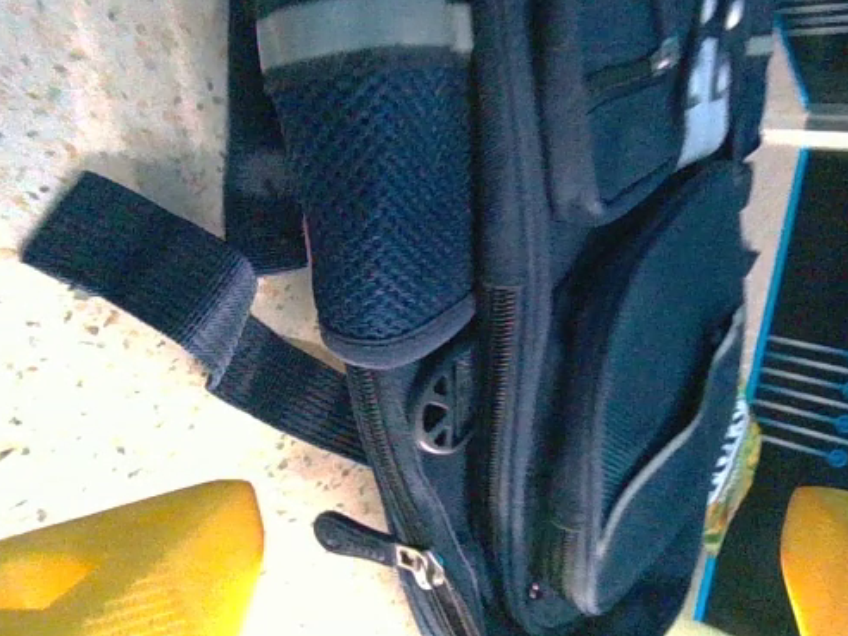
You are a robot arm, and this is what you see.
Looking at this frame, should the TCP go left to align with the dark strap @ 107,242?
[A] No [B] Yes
[B] Yes
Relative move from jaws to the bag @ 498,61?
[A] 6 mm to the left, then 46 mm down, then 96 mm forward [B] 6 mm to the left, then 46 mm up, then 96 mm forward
[B] 6 mm to the left, then 46 mm up, then 96 mm forward
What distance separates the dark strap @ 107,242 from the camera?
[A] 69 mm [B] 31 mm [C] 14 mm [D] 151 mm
[D] 151 mm
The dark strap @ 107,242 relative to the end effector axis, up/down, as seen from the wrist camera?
11 mm up.
